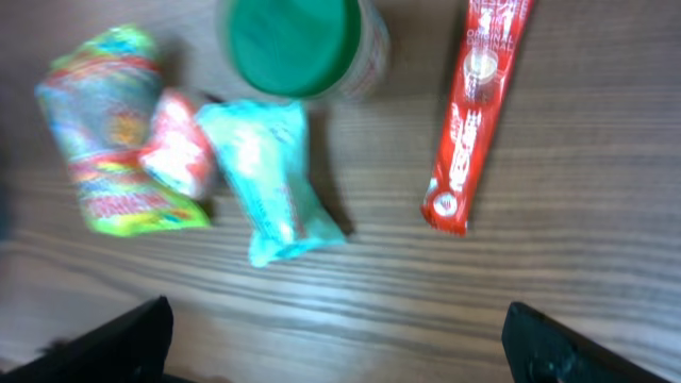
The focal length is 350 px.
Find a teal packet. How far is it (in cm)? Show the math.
Pixel: (256, 132)
Edge pixels: (246, 101), (295, 257)
Size in pixels = √((295 − 246)² + (257 − 101)²) = 164 px
Physical size ≈ 11.4 cm
Depth = focal length × physical size ÷ size in pixels = 350 × 11.4 ÷ 164 = 24.3 cm
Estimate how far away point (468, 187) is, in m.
0.21
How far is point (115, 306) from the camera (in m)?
0.39
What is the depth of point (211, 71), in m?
0.28
